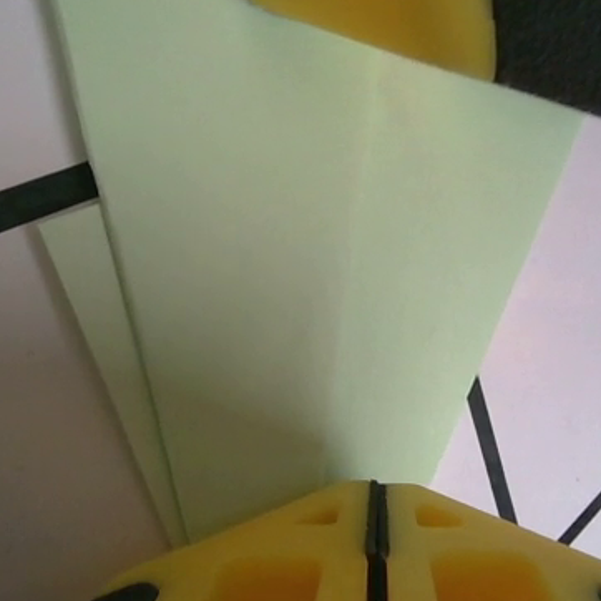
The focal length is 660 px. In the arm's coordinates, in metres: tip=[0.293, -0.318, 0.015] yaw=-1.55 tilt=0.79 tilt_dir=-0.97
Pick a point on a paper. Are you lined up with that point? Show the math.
Paper: pixel (324, 254)
Where the gripper would land if lowered straight down: (346, 497)
Offset right in the picture ~ -0.004 m
Offset up in the picture ~ 0.037 m
Picture right, in the arm's axes = (cos(yaw), sin(yaw)) = (cos(-1.55), sin(-1.55)) = (0.021, -1.000)
Picture up, in the arm's axes = (-sin(yaw), cos(yaw)) = (1.000, 0.021)
Move = offset right * picture right + offset up * picture up = -0.004 * (0.021, -1.000) + 0.037 * (1.000, 0.021) = (0.037, 0.005) m
New position = tip + move = (0.293, -0.318) + (0.037, 0.005) = (0.330, -0.313) m
Distance to move = sqrt(0.037**2 + 0.005**2) = 0.037 m
Lined up (within 0.02 m)? 0.037 >= 0.02, so no
